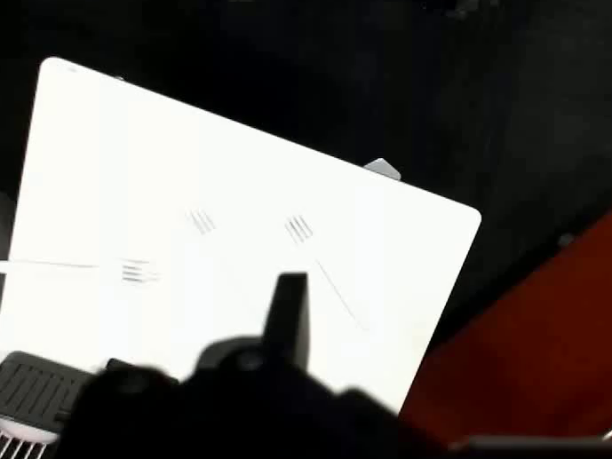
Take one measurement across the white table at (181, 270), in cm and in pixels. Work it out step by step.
True size ≈ 44.2 cm
Edge pixels: (16, 211), (422, 356)
Apparent size = √((422 - 16)² + (356 - 211)²) = 431 px
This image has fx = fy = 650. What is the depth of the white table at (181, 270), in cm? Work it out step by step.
Distance = focal length × true size / apparent size = 650 × 44.2 / 431 = 66.7 cm
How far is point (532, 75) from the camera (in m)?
1.575
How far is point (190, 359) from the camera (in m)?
0.683
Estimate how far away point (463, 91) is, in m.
1.546
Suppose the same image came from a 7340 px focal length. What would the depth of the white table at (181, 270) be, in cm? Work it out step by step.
Distance = focal length × true size / apparent size = 7340 × 44.2 / 431 = 752.7 cm
